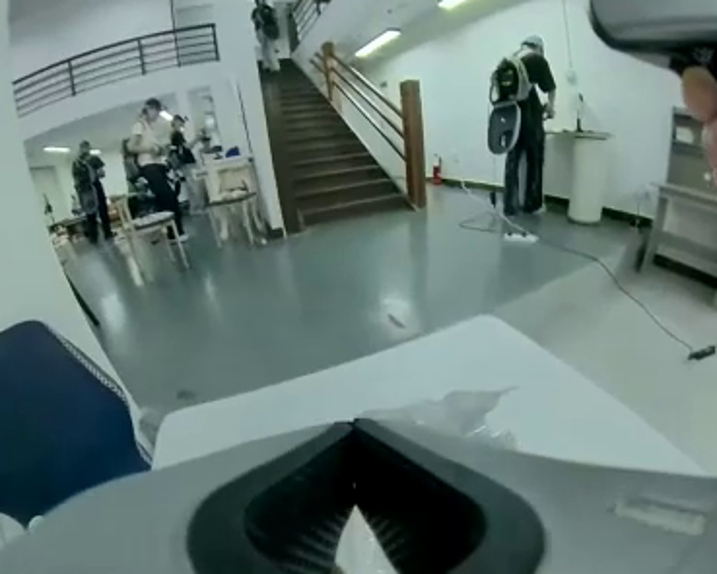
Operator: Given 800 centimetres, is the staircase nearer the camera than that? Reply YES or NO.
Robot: YES
